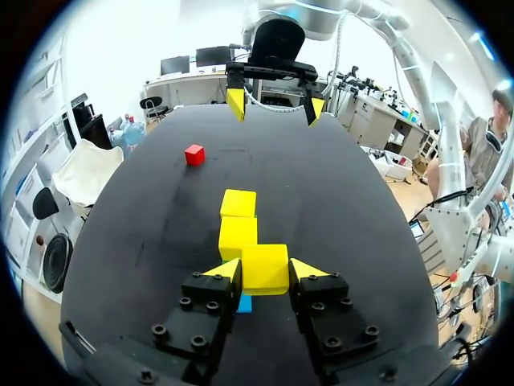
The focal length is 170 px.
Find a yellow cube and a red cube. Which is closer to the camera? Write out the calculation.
Yellow cube: pixel (238, 232), depth ≈ 13.5 cm
Red cube: pixel (195, 153), depth ≈ 30.7 cm
Comparison: 13.5 < 30.7
Answer: yellow cube
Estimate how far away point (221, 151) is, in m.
0.37
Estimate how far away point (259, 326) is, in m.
0.15
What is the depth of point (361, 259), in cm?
21.6
